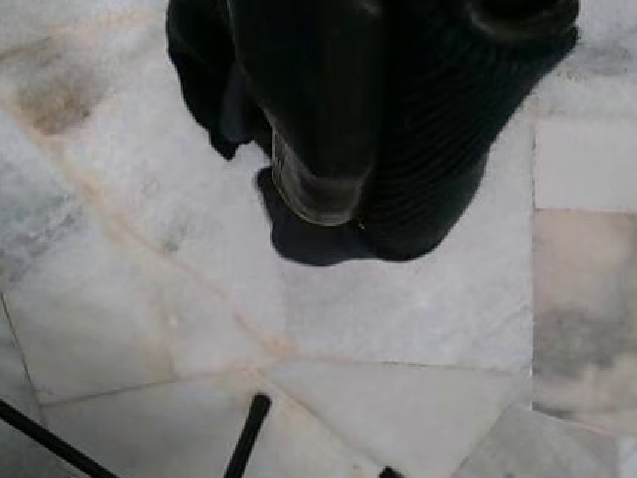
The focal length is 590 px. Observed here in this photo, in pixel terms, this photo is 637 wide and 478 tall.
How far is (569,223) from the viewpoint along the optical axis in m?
0.750

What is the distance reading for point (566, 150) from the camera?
0.720 meters

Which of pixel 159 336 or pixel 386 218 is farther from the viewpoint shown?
pixel 159 336

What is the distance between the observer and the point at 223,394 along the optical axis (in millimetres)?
742

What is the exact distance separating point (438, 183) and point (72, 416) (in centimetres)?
74.9

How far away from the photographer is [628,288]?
0.791 m

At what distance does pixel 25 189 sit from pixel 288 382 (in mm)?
378

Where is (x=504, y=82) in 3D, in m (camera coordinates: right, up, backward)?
(0.019, 0.016, -0.063)

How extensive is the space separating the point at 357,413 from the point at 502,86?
761 millimetres

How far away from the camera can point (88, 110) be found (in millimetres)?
640

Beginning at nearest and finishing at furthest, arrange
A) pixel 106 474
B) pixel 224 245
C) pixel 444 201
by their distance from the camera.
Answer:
pixel 444 201
pixel 106 474
pixel 224 245

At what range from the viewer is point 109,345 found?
702mm

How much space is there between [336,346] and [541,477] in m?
0.392

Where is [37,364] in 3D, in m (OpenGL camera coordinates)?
(-0.326, -0.147, -0.694)

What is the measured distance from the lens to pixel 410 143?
7.0 cm

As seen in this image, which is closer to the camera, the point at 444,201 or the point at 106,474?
the point at 444,201

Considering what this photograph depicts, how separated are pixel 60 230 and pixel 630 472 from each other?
0.875 metres

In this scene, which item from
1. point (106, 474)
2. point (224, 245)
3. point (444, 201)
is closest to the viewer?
point (444, 201)

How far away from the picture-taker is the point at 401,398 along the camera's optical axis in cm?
78.6

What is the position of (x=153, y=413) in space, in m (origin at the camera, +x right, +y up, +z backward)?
(-0.203, -0.216, -0.734)

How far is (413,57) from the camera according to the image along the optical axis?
6.3cm

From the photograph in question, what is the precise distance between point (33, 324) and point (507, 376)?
601 mm
